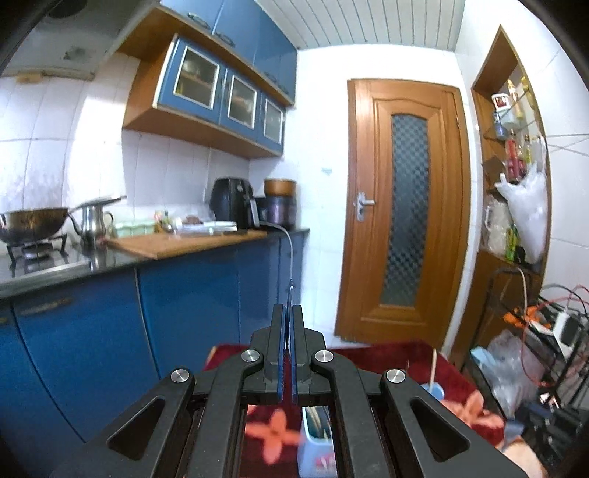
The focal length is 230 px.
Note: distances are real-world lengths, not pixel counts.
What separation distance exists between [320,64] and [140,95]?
4.556 feet

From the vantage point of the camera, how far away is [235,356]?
7.7 cm

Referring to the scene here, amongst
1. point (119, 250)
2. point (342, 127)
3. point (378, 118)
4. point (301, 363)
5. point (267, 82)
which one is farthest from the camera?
point (342, 127)

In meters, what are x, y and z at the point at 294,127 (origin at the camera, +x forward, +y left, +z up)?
(1.520, -0.037, 0.933)

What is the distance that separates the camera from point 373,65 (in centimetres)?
117.4

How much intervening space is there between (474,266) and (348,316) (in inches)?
36.77

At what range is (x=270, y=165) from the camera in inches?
64.79

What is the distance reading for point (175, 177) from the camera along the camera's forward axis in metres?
1.102

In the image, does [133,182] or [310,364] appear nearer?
[310,364]

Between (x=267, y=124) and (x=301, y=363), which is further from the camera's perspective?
(x=267, y=124)

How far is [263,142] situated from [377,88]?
0.889m

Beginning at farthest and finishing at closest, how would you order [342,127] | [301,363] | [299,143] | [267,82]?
[299,143] > [342,127] > [267,82] > [301,363]

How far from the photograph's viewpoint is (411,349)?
1.584ft

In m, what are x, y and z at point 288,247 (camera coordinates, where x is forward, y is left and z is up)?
(1.375, 0.008, 0.028)

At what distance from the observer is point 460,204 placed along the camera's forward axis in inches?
44.72

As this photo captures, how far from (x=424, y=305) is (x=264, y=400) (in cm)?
158.7

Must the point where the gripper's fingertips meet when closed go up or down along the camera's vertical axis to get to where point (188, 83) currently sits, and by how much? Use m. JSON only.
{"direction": "up", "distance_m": 0.766}

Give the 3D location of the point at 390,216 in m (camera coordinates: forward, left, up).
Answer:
(1.305, -0.624, 0.218)

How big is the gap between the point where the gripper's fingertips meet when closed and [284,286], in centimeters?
128.1

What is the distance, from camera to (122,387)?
1.427ft

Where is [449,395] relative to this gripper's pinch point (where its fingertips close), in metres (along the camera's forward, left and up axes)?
(0.168, -0.318, -0.252)

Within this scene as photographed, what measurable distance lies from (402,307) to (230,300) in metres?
1.128

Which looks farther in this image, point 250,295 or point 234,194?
point 234,194

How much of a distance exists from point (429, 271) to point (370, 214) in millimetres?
549

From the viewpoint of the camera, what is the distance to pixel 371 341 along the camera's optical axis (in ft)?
4.791

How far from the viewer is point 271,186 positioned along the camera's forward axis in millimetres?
1423

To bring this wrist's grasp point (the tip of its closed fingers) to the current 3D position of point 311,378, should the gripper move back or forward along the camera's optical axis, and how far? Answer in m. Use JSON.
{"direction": "back", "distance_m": 0.059}
